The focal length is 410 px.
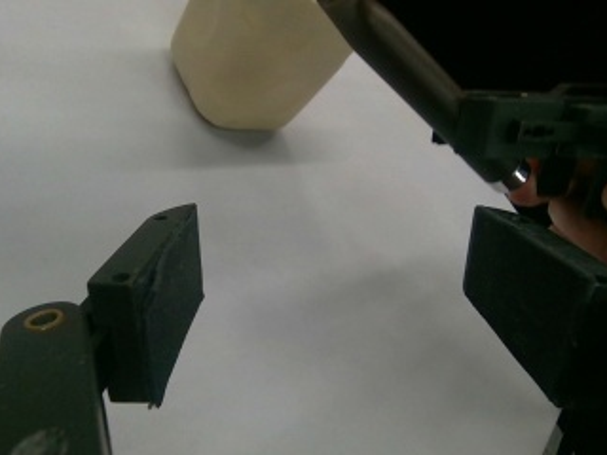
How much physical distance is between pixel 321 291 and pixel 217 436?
114 mm

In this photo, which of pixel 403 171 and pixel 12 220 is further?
pixel 403 171

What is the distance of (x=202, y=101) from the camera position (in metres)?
0.267

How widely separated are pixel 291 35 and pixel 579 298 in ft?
0.656

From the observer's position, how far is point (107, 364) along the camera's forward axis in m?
0.068

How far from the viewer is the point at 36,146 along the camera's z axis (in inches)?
7.84

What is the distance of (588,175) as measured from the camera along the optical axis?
0.206 m

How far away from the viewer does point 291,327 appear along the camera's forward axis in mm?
241

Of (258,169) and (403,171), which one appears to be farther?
(403,171)

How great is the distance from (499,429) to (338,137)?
272 millimetres

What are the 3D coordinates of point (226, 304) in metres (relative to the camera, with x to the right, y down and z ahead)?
(-0.042, 0.042, 0.222)

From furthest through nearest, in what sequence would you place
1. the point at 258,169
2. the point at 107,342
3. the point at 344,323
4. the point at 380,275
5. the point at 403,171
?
the point at 403,171
the point at 380,275
the point at 258,169
the point at 344,323
the point at 107,342

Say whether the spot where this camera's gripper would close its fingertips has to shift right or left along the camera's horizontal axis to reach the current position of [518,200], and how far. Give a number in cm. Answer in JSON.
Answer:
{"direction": "right", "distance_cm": 10.2}

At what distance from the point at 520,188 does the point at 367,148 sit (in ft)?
0.704

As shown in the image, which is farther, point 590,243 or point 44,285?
point 590,243

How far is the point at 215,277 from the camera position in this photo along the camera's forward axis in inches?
8.87

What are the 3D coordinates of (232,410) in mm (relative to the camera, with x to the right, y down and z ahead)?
(-34, 87, 194)

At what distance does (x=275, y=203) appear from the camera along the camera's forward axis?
0.286 metres

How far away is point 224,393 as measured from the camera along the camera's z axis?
19.6 cm

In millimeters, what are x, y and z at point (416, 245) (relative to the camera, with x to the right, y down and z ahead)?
(100, 16, 371)

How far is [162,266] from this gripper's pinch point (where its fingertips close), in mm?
49

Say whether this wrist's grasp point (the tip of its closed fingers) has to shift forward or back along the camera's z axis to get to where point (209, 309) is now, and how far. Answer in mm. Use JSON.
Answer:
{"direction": "forward", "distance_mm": 102}

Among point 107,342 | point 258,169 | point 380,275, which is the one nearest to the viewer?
point 107,342

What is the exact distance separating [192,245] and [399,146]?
39.3 cm

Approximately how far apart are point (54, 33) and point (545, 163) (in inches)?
11.11

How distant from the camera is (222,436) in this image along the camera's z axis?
18.6cm

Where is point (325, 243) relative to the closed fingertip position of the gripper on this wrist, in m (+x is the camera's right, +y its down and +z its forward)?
(0.009, 0.010, 0.185)
